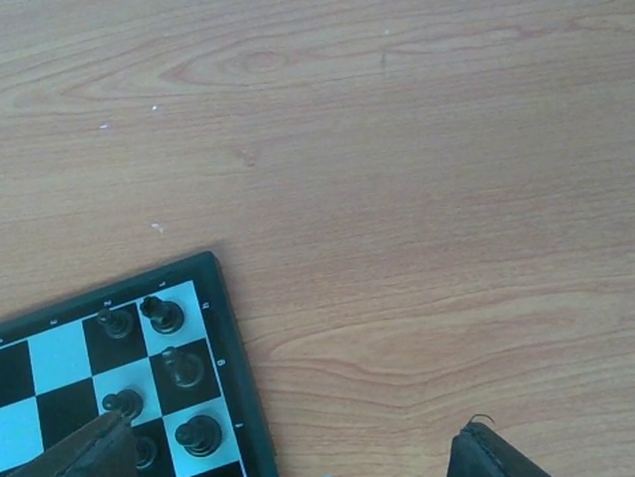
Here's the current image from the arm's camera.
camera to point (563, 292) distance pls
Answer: About 28 cm
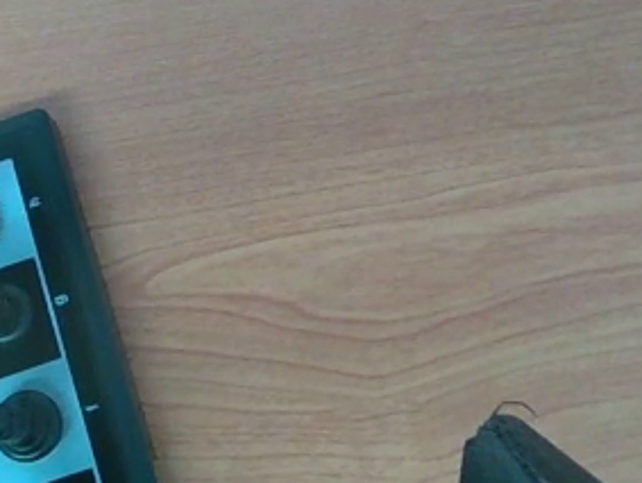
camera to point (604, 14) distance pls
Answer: About 30 cm
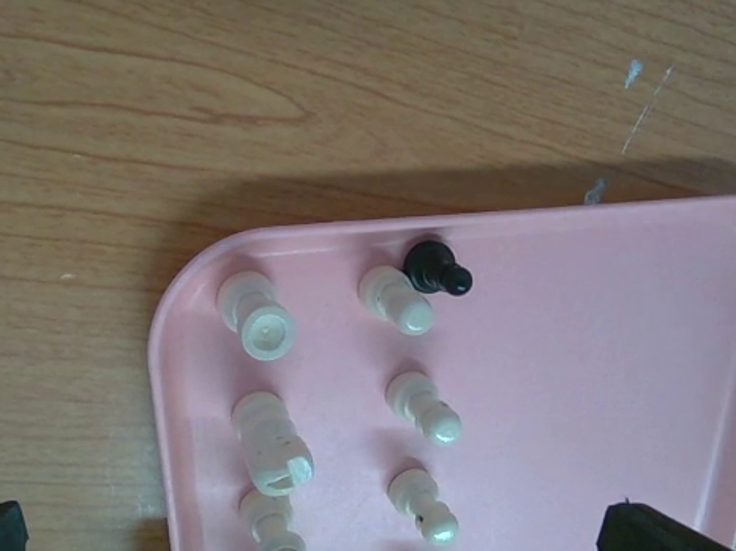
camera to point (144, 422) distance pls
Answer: About 17 cm
